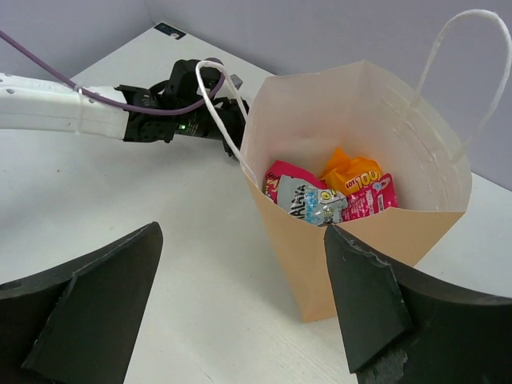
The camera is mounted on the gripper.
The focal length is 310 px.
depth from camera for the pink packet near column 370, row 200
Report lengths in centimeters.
38.6

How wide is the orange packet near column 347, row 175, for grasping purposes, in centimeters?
6.5

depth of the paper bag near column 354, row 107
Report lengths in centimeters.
38.1

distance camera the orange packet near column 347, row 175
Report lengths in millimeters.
407

